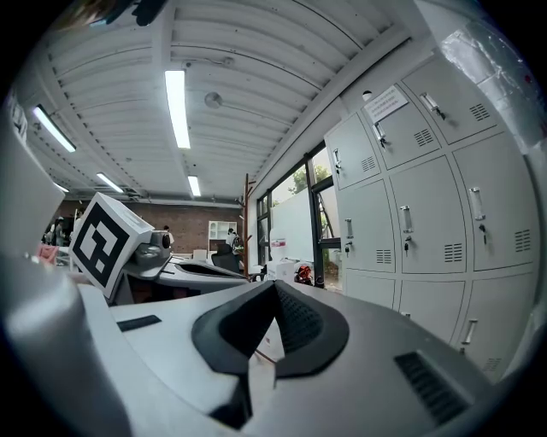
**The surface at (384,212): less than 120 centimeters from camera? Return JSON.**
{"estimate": true}

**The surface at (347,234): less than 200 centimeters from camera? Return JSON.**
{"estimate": true}

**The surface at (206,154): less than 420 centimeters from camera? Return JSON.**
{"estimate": true}

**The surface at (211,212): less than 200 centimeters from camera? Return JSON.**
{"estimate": false}

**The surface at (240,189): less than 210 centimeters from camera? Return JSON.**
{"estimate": false}

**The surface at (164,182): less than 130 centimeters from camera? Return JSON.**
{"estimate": false}

